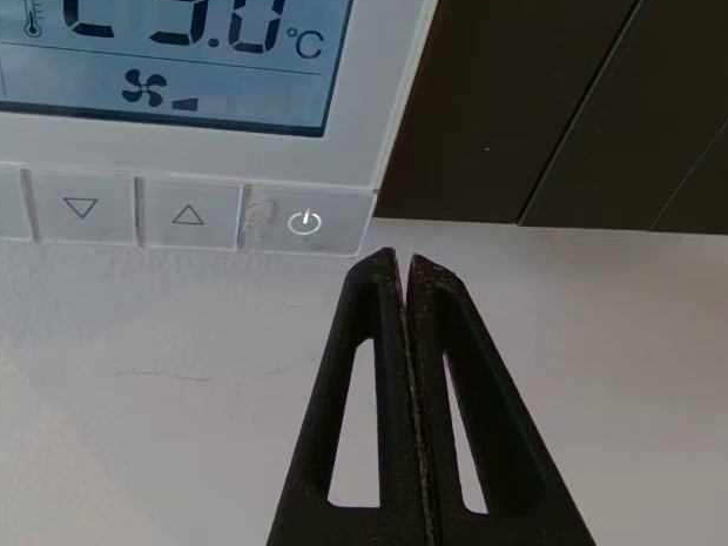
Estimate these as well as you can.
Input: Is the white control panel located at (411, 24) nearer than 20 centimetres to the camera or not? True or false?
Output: True
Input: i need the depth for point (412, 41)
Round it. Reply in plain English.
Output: Measured from the camera, point (412, 41) is 10 centimetres away.
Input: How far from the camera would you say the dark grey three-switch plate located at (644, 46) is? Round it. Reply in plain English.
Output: The dark grey three-switch plate located at (644, 46) lies at roughly 11 centimetres from the camera.
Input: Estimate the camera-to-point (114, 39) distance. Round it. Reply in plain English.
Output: The camera is separated from point (114, 39) by 9 centimetres.
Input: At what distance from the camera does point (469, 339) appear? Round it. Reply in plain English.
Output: The camera sees point (469, 339) at a depth of 11 centimetres.
